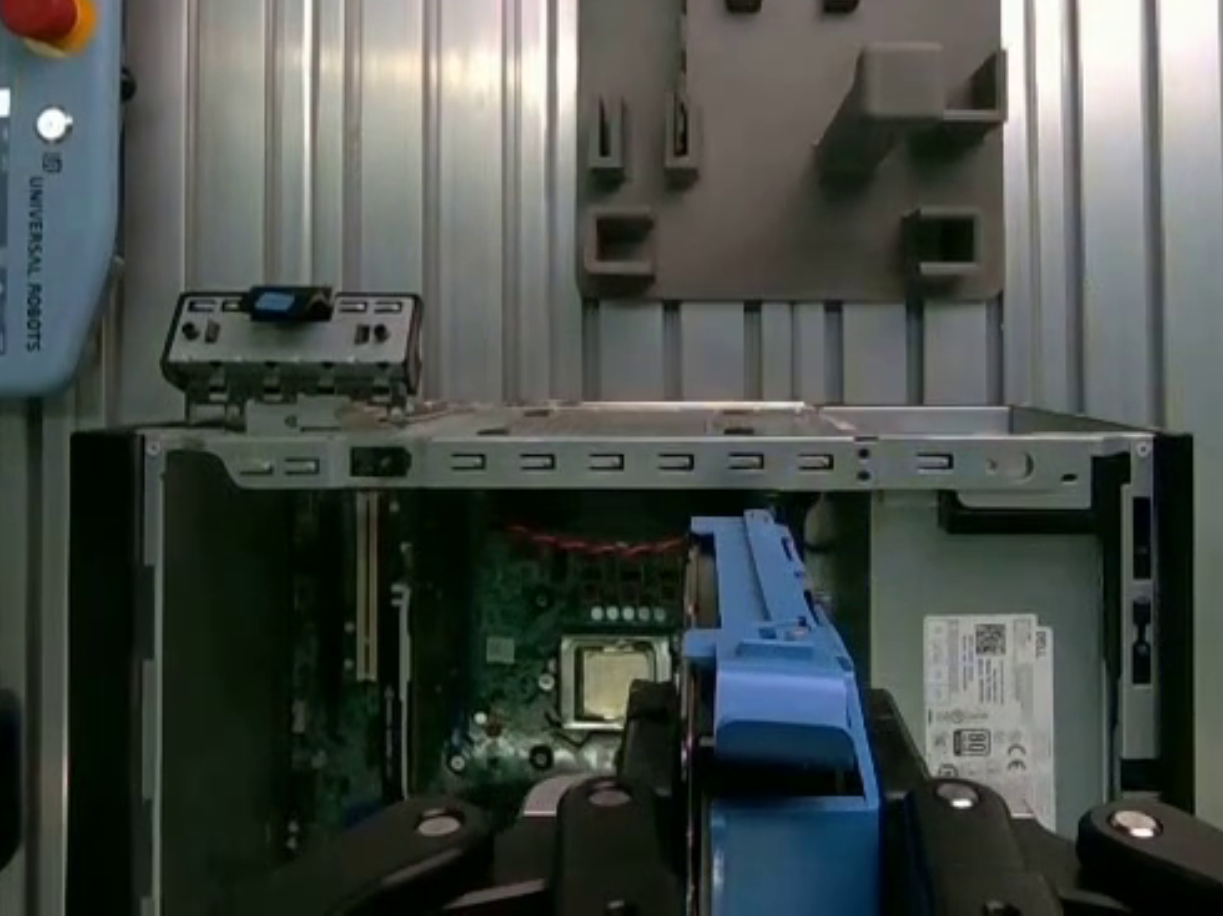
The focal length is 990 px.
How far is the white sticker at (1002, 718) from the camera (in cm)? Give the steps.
True span ~ 4.2 cm
Opposite edges: (924, 718), (1052, 718)
Span in the image = 1052 - 924 = 128 px
Depth = focal length * true span / span in the image = 990 * 4.2 / 128 = 32.5 cm
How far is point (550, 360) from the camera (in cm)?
48.4
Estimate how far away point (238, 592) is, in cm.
39.6
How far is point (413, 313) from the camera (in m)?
0.356
